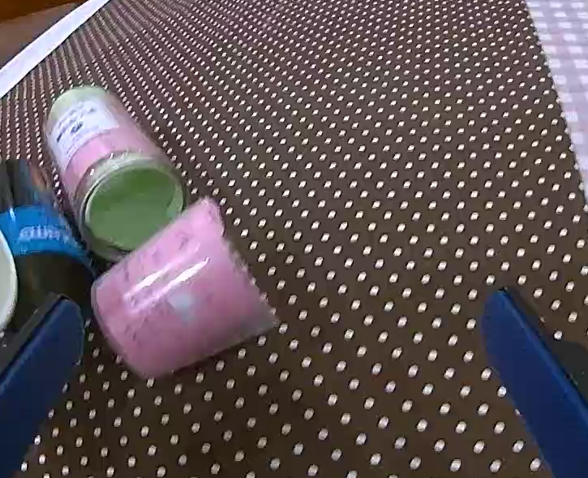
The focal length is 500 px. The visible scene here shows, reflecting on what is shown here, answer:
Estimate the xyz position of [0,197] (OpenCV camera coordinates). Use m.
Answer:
(-0.175, -0.019, 0.262)

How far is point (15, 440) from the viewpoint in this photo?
0.08 meters

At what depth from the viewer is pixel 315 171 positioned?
31.9cm

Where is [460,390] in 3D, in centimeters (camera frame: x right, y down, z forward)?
(7.2, 6.9, 20.6)

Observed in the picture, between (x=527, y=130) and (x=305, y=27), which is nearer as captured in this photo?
(x=527, y=130)

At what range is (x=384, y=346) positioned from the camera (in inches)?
9.00

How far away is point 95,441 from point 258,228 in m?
0.15

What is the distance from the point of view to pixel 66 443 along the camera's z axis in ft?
0.73

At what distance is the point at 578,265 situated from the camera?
22.7 centimetres

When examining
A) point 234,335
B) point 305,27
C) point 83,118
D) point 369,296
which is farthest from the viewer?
point 305,27

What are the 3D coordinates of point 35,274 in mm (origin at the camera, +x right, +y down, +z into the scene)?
(-135, 23, 240)

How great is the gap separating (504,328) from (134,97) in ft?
1.39

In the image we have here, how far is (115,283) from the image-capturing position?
0.21 meters

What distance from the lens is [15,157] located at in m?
0.42

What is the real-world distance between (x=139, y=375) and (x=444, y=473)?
6.07 inches

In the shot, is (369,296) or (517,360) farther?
(369,296)

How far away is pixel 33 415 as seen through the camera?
0.09 m

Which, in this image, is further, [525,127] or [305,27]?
[305,27]

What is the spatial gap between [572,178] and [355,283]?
145mm

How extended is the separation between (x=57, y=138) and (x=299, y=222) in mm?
170

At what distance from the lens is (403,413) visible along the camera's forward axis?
204mm

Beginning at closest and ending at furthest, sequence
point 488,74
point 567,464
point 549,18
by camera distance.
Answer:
point 567,464 → point 488,74 → point 549,18

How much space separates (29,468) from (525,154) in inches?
13.19
